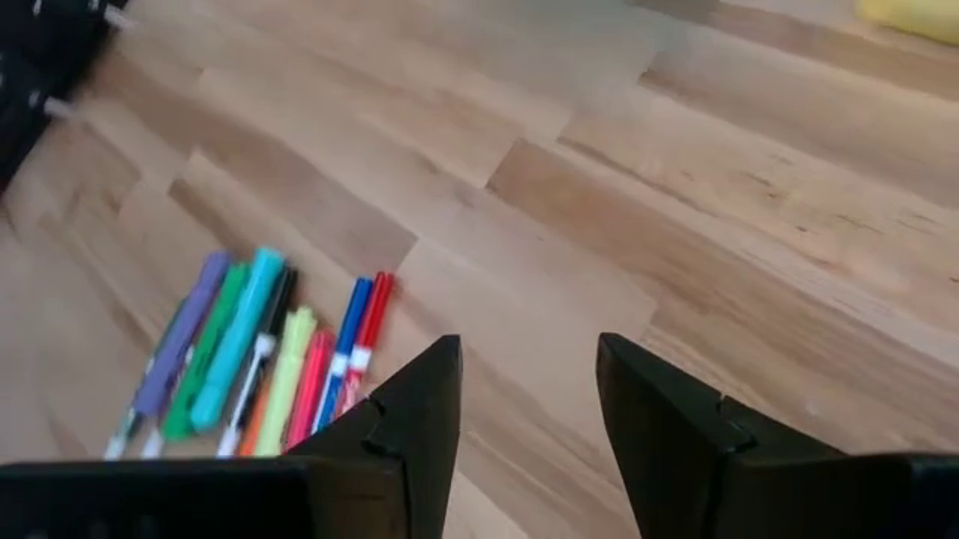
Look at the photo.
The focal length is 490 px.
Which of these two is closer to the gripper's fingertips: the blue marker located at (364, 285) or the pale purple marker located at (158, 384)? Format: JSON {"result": "blue marker"}
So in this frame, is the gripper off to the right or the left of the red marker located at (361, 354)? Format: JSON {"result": "right"}
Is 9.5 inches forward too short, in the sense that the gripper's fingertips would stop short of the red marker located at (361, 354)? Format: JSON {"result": false}
